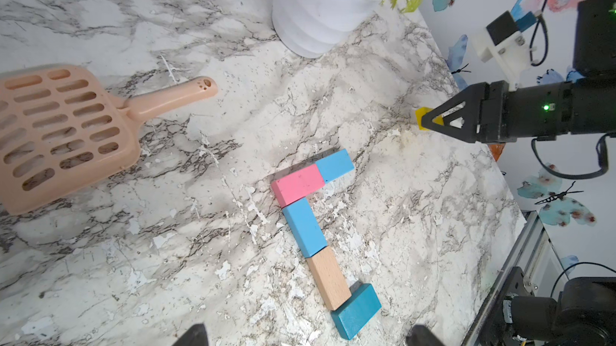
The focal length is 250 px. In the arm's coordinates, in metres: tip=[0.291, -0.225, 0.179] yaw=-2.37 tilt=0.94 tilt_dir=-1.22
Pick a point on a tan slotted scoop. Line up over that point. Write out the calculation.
Tan slotted scoop: pixel (45, 132)
Where the gripper would land: (217, 309)
Gap right in the picture ≈ -0.142 m
Gap up in the picture ≈ 0.118 m
Picture right, in the arm's axes = (cos(yaw), sin(yaw)) = (cos(-2.37), sin(-2.37)) = (-0.717, -0.697)
Picture up, in the arm's axes = (-sin(yaw), cos(yaw)) = (0.697, -0.717)
Move = gap right × picture right + gap up × picture up = -0.142 × (-0.717, -0.697) + 0.118 × (0.697, -0.717) = (0.184, 0.014) m
Goal = tip + move = (0.291, -0.225) + (0.184, 0.014) = (0.475, -0.211) m
Length of the move = √(0.184² + 0.014²) = 0.185 m
Lined up before moving (within 0.02 m)? 0.185 ≥ 0.02, so no
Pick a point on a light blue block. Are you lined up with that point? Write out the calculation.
Light blue block: pixel (336, 163)
Where the gripper would land: (217, 309)
Gap right in the picture ≈ 0.126 m
Gap up in the picture ≈ 0.159 m
Picture right, in the arm's axes = (cos(yaw), sin(yaw)) = (cos(-2.37), sin(-2.37)) = (-0.717, -0.697)
Picture up, in the arm's axes = (-sin(yaw), cos(yaw)) = (0.697, -0.717)
Move = gap right × picture right + gap up × picture up = 0.126 × (-0.717, -0.697) + 0.159 × (0.697, -0.717) = (0.020, -0.202) m
Goal = tip + move = (0.291, -0.225) + (0.020, -0.202) = (0.311, -0.427) m
Length of the move = √(0.020² + (-0.202)²) = 0.203 m
Lined up (within 0.02 m)? 0.203 ≥ 0.02, so no
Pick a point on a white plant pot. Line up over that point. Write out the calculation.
White plant pot: pixel (319, 10)
Where the gripper would land: (217, 309)
Gap right in the picture ≈ 0.060 m
Gap up in the picture ≈ 0.295 m
Picture right, in the arm's axes = (cos(yaw), sin(yaw)) = (cos(-2.37), sin(-2.37)) = (-0.717, -0.697)
Picture up, in the arm's axes = (-sin(yaw), cos(yaw)) = (0.697, -0.717)
Move = gap right × picture right + gap up × picture up = 0.060 × (-0.717, -0.697) + 0.295 × (0.697, -0.717) = (0.163, -0.253) m
Goal = tip + move = (0.291, -0.225) + (0.163, -0.253) = (0.454, -0.478) m
Length of the move = √(0.163² + (-0.253)²) = 0.301 m
Lined up before moving (within 0.02 m)? 0.301 ≥ 0.02, so no
